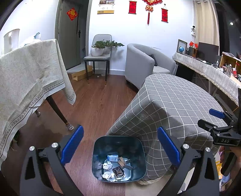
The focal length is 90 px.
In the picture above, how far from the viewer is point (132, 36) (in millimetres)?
1383

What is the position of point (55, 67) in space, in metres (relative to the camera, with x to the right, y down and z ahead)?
(-0.327, -0.166, 0.364)

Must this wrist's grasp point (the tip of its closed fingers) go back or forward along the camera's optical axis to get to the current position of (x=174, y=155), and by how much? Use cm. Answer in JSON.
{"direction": "back", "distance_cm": 6.8}

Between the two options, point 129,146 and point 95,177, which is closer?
point 95,177

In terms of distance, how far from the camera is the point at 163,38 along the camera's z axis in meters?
1.33

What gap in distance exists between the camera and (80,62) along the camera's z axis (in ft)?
8.17

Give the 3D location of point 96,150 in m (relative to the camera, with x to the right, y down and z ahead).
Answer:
(-0.111, 0.244, 0.393)

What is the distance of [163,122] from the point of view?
0.797ft

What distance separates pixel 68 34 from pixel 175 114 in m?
2.64

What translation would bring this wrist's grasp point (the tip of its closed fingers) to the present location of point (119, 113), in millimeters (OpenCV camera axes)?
(-5, 110, 819)

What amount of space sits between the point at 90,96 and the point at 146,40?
4.586 feet

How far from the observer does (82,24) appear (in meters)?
1.85

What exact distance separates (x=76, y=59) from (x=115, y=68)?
54.71 inches

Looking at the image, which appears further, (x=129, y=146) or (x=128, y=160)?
(x=128, y=160)

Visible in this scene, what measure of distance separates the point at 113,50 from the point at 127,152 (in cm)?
164.5

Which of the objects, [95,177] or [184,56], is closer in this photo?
[95,177]

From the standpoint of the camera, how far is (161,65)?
1363mm

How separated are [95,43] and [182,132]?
143.9 cm

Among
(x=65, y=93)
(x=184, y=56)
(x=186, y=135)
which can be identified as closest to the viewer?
(x=186, y=135)

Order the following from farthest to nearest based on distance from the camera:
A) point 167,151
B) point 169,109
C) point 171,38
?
1. point 171,38
2. point 169,109
3. point 167,151

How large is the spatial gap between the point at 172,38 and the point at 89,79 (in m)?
1.80

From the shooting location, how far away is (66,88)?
49.5 centimetres

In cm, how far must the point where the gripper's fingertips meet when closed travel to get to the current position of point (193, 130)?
19.9

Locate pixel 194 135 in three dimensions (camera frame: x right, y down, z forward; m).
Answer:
(0.194, 0.093, 0.167)

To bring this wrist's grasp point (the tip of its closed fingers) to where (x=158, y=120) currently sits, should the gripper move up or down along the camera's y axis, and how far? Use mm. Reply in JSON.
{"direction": "down", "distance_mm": 30}

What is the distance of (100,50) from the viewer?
126.4 cm

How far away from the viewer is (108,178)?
0.40m
